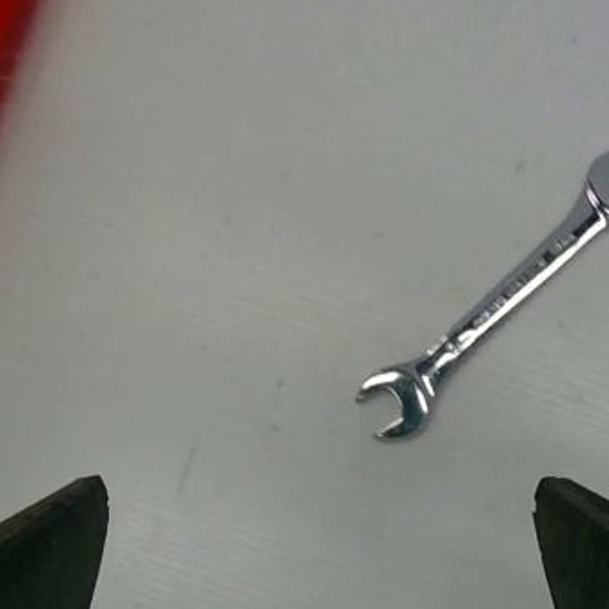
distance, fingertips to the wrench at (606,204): 9 in
